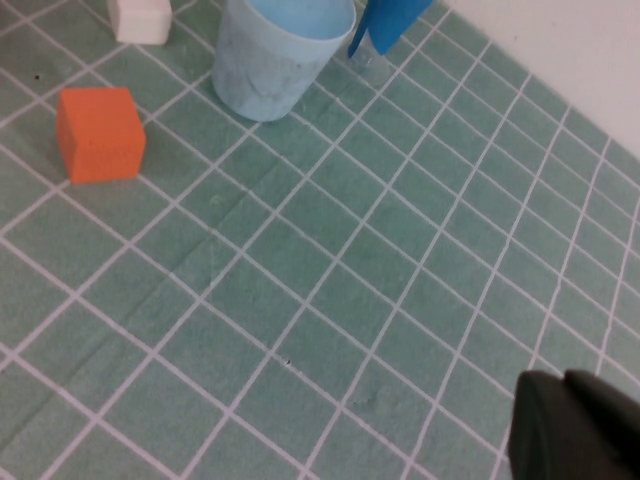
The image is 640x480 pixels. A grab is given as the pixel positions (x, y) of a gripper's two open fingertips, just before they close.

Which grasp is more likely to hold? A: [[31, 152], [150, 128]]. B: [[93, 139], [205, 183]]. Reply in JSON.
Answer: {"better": "A", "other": "finger_hits_object"}

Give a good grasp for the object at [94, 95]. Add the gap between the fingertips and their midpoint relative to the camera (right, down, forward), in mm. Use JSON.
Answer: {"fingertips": [[40, 150], [148, 141]], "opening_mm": 59, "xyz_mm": [-120, -57, 340]}

